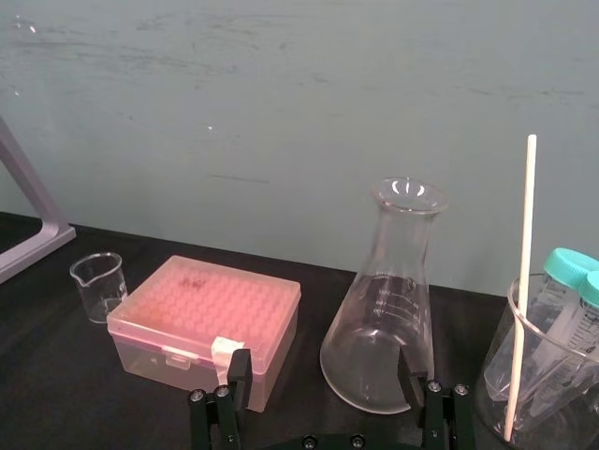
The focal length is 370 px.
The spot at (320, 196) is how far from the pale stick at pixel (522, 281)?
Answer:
Approx. 44.3 centimetres.
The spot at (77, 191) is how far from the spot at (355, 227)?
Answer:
Approx. 59.3 centimetres.
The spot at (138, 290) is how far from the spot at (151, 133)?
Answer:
Approx. 48.2 centimetres.
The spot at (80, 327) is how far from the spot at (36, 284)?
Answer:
Approx. 8.9 centimetres.
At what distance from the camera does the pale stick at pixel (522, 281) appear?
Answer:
Approx. 23.1 centimetres.
